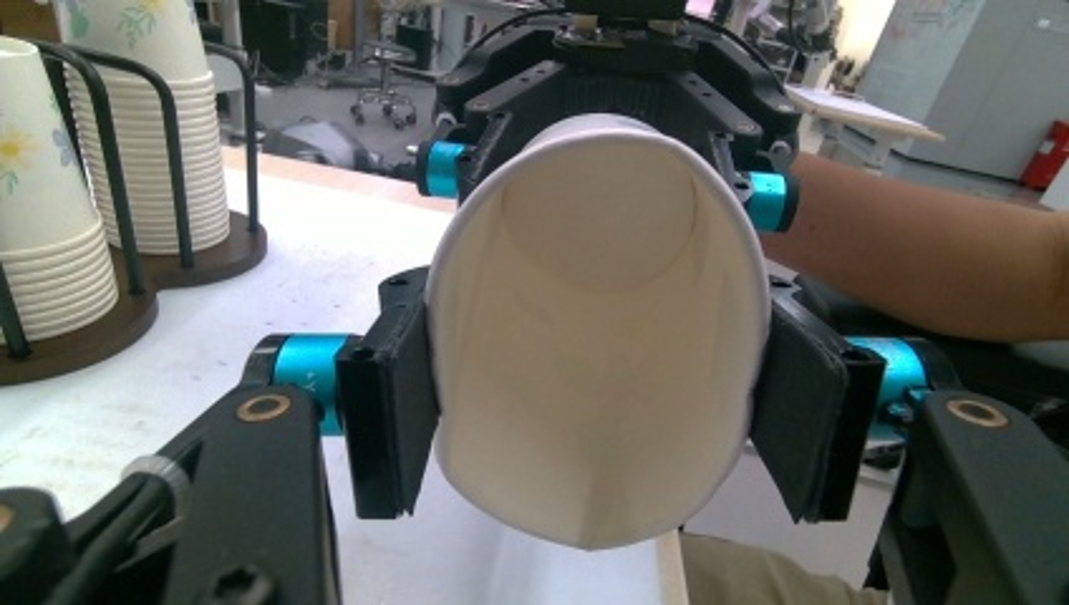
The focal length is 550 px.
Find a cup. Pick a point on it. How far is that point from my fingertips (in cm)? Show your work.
Where the fingertips would meet: pixel (581, 338), depth: about 11.4 cm
Cup: pixel (598, 286), depth: about 12.1 cm
Ahead = object depth - fingertip depth = 12.1 - 11.4 = 0.7 cm
Right of the fingertips: about 0.5 cm
Down from the fingertips: about -1.1 cm
Distance = sqrt(ahead^2 + right^2 + down^2) = sqrt(0.7^2 + 0.5^2 + (-1.1)^2) = 1.4 cm
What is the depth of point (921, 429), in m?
0.064
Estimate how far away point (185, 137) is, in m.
0.315
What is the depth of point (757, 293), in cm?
8.6
